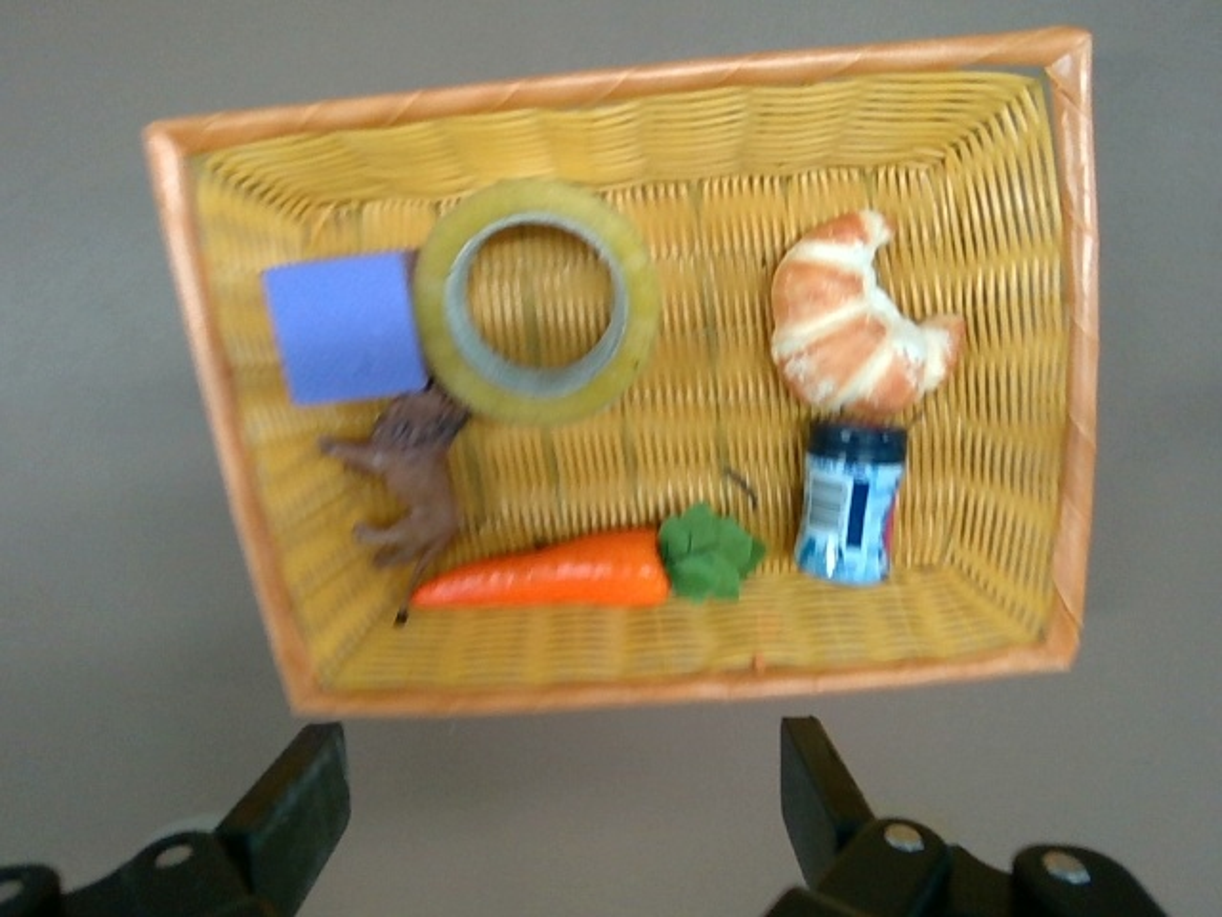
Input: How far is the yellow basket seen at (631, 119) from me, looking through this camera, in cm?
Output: around 31.6 cm
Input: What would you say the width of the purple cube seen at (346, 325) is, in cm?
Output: around 6.2 cm
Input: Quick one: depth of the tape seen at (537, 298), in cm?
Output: around 38.0 cm
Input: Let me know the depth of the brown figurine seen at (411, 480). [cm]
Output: around 38.0 cm
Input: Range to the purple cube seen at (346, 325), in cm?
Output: around 32.2 cm
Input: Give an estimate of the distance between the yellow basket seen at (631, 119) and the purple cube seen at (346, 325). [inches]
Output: around 6.0 in
